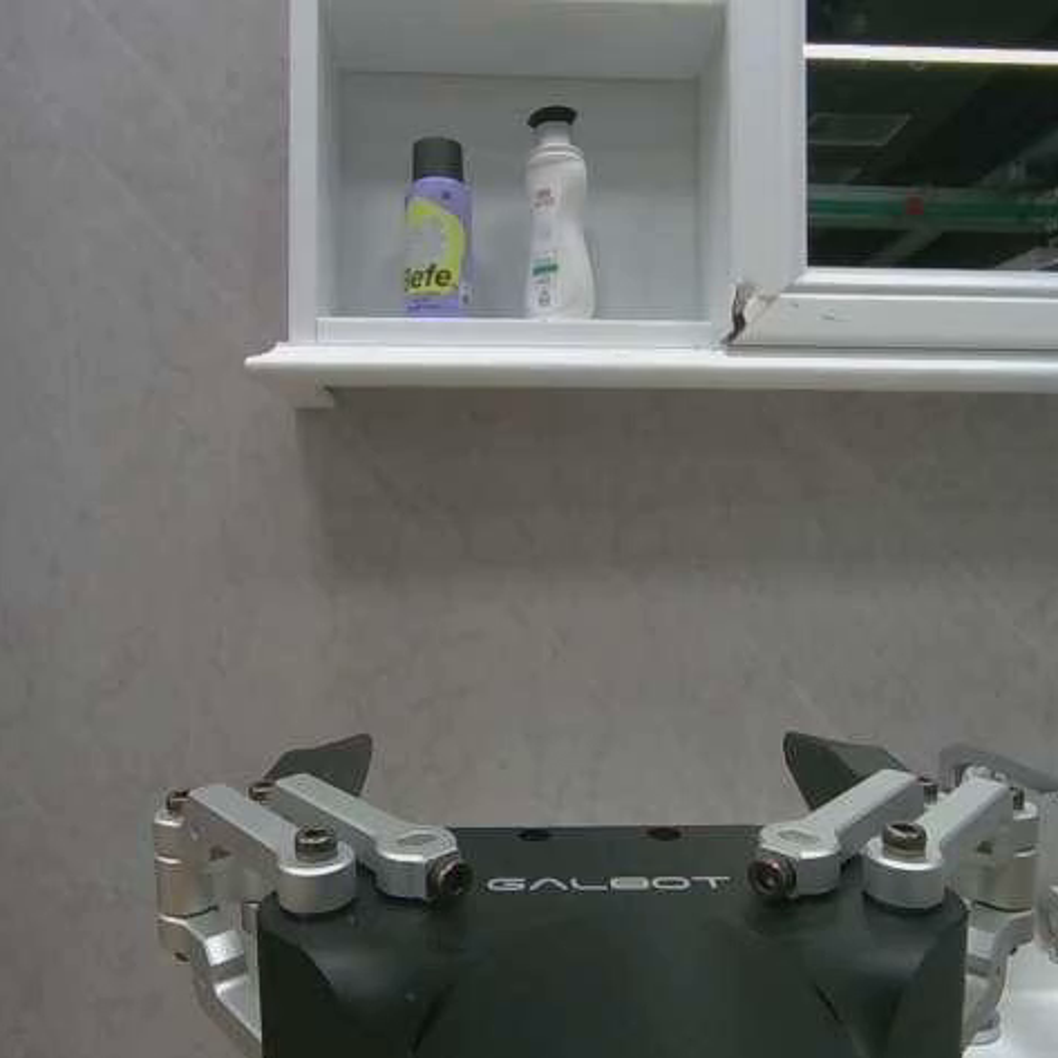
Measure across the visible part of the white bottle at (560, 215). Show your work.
Physical size ≈ 14.0 cm
Edge pixels: (560, 108), (560, 318)
Size in the image = 318 - 108 = 210 px
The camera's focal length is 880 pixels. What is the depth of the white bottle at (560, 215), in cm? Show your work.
Distance = focal length · physical size / size in the image = 880 · 14.0 / 210 = 58.7 cm
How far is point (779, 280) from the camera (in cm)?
54.4
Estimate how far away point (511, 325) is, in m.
0.523
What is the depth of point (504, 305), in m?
0.617
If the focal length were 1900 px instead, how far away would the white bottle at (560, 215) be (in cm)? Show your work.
Distance = focal length · physical size / size in the image = 1900 · 14.0 / 210 = 126.7 cm
